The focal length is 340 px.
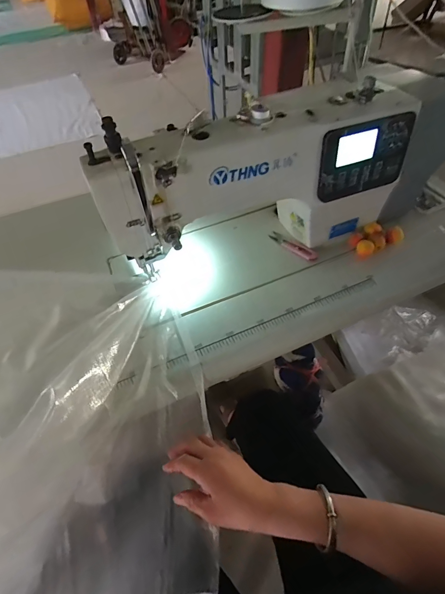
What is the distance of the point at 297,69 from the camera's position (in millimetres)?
1015

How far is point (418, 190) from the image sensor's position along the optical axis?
70.7cm

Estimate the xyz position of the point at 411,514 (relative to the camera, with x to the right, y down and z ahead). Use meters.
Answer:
(0.200, 0.231, 0.363)

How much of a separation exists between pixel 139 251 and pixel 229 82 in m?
1.71

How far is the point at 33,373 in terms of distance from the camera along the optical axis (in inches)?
17.76

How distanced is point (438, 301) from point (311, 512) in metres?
1.05

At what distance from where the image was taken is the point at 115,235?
1.454ft

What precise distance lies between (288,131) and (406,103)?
0.575ft

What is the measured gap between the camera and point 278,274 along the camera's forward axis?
60.7cm

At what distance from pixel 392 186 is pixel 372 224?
68 millimetres

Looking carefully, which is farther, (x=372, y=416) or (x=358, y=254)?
(x=372, y=416)

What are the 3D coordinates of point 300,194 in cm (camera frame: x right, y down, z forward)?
(11.5, -15.2, 50.6)

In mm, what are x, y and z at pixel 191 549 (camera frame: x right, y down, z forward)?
(-39, 309, 419)

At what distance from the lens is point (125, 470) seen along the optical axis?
1.516 ft

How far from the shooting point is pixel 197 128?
1.436ft

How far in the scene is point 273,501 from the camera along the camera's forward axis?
0.38m

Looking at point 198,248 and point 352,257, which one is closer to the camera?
point 352,257

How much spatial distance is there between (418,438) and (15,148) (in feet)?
9.15

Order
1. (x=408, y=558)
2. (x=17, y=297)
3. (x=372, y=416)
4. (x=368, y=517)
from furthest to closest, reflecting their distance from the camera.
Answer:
(x=372, y=416) → (x=17, y=297) → (x=368, y=517) → (x=408, y=558)

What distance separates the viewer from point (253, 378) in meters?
1.03

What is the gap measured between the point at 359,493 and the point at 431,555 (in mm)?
222

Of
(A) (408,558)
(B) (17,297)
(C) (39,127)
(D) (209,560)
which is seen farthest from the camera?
(C) (39,127)

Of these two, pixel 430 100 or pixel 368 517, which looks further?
pixel 430 100
